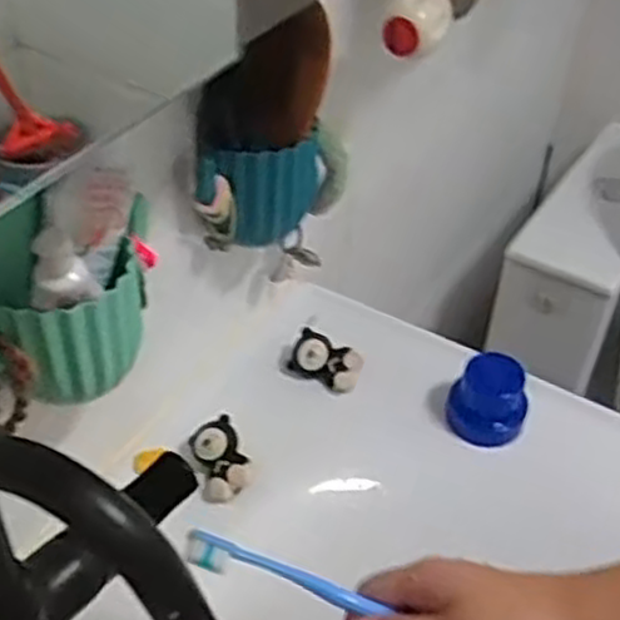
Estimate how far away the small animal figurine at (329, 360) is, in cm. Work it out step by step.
Opposite edges: (291, 346), (359, 376)
Physical size ≈ 5.8 cm
Apparent size = √((359 - 291)² + (376 - 346)²) = 74 px
Focal length ≈ 890 px
Depth = focal length × physical size / apparent size = 890 × 5.8 / 74 = 69.8 cm
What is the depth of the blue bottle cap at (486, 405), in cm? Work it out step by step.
Opposite edges: (486, 351), (486, 448)
Physical size ≈ 7.2 cm
Apparent size = 448 - 351 = 97 px
Depth = focal length × physical size / apparent size = 890 × 7.2 / 97 = 66.1 cm
